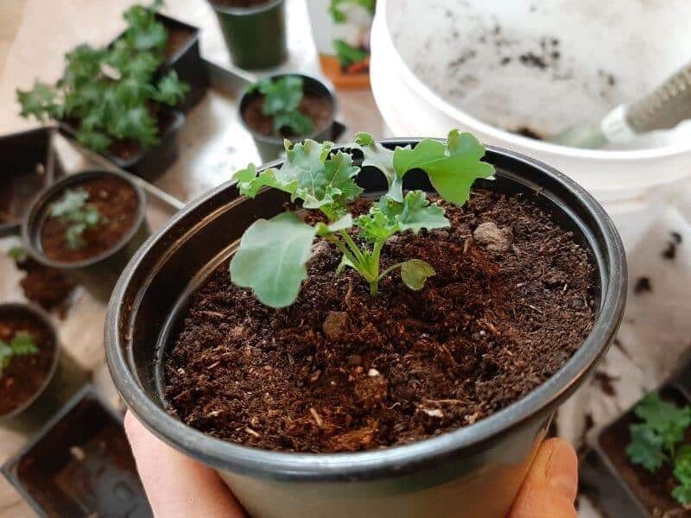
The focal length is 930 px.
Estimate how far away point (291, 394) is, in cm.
22.6
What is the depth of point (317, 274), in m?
0.247
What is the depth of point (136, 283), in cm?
23.6
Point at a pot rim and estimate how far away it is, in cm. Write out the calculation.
Location: (394, 453)
Edges: (139, 419), (618, 319)
Size in the image = √((618 − 139)² + (419 − 319)²) = 489 px
True size ≈ 10.4 cm
Depth = focal length × true size / size in the image = 930 × 10.4 / 489 = 19.8 cm
